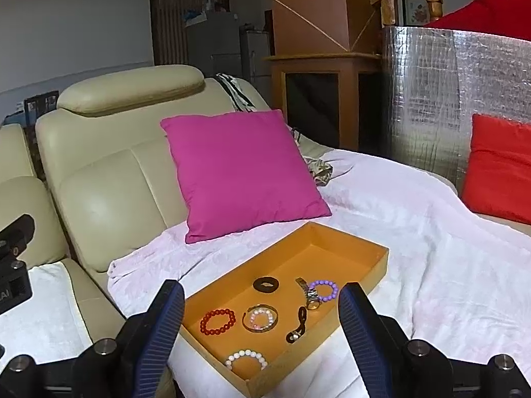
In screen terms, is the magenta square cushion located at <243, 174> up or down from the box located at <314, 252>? Up
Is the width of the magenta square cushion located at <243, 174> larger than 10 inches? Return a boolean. True
